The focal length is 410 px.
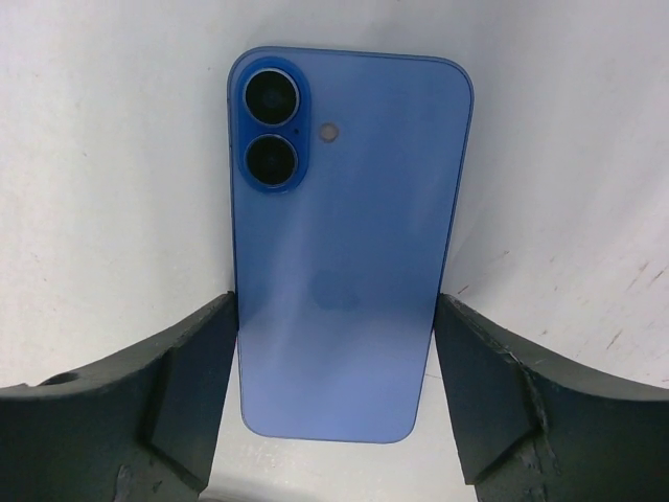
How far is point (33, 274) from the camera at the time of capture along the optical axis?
0.478ft

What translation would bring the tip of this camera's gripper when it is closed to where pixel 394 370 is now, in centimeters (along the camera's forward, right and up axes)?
(0.5, 2.2, -2.7)

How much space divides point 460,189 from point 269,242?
0.208 ft

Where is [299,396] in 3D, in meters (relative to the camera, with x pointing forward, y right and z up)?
(0.160, -0.016, -0.056)

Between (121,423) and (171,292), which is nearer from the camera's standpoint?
(121,423)

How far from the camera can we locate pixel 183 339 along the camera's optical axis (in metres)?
0.10

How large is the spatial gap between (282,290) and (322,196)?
3.6 centimetres

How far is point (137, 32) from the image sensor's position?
0.11 metres

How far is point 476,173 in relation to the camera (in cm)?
12.7

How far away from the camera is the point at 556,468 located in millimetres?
67

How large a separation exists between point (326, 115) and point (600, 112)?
8.1cm

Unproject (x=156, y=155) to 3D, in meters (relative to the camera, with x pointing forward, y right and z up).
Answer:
(0.127, -0.057, 0.031)

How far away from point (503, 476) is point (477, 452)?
0.052 ft

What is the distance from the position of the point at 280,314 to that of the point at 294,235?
0.03 meters

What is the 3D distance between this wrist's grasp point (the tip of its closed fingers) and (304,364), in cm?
2.7

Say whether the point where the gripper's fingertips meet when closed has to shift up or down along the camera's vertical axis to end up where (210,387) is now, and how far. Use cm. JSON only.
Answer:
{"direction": "down", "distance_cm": 2.1}

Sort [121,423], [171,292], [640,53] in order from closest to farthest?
1. [121,423]
2. [640,53]
3. [171,292]

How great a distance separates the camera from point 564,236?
13.5 cm

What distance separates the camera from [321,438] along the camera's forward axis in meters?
0.17

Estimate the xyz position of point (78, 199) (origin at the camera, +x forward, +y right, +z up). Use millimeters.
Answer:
(134, -86, 18)

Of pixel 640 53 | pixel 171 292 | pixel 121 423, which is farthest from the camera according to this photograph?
pixel 171 292

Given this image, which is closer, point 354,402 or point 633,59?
point 633,59

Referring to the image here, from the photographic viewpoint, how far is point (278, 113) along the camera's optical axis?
0.11m

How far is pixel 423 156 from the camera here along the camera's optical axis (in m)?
0.12

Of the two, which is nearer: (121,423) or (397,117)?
(121,423)

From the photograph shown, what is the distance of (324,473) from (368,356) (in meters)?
0.07

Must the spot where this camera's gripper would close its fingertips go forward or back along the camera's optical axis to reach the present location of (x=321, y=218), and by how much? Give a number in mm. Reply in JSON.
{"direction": "back", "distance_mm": 20}
